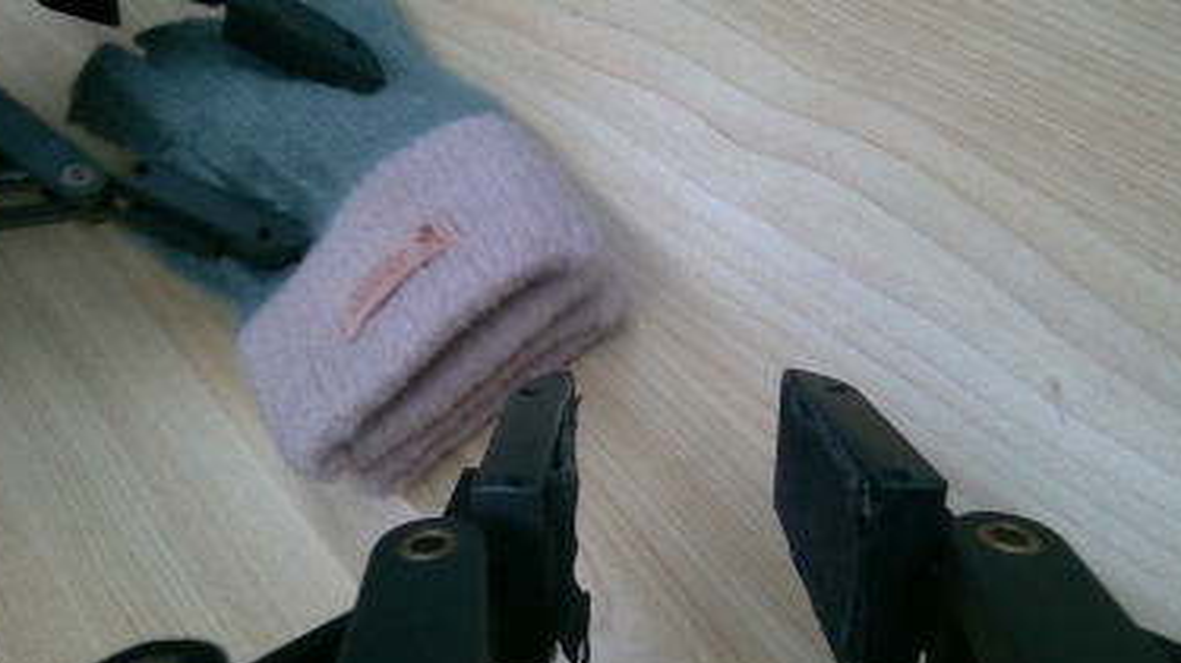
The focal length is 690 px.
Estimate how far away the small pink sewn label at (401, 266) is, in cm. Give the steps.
Real size ≈ 3.1 cm
Edge pixels: (344, 320), (450, 221)
Size in pixels = √((450 − 344)² + (320 − 221)²) = 145 px
Distance from the camera = focal length × real size ÷ size in pixels = 690 × 3.1 ÷ 145 = 14.8 cm
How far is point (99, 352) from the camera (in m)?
0.20
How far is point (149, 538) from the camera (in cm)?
17.7
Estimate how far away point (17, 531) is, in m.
0.18
